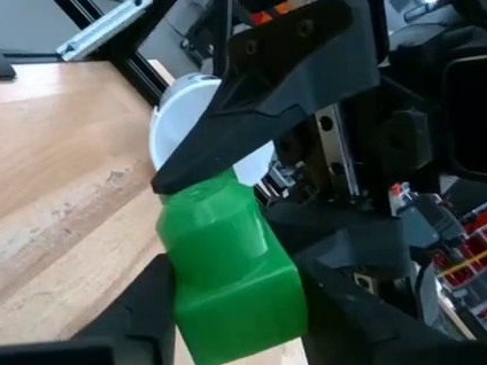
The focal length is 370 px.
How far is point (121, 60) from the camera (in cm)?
55.2
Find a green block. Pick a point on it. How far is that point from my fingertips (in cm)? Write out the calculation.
Where the fingertips would meet: pixel (238, 271), depth ≈ 10.9 cm
Green block: pixel (240, 302), depth ≈ 8.8 cm
Forward = object depth - fingertip depth = 8.8 - 10.9 = -2.1 cm
Right of the fingertips ≈ -0.1 cm
Down from the fingertips ≈ 0.4 cm
Total distance = sqrt(forward^2 + right^2 + down^2) = sqrt((-2.1)^2 + (-0.1)^2 + 0.4^2) = 2.1 cm
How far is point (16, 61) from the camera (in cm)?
38.2
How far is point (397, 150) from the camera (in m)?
0.148
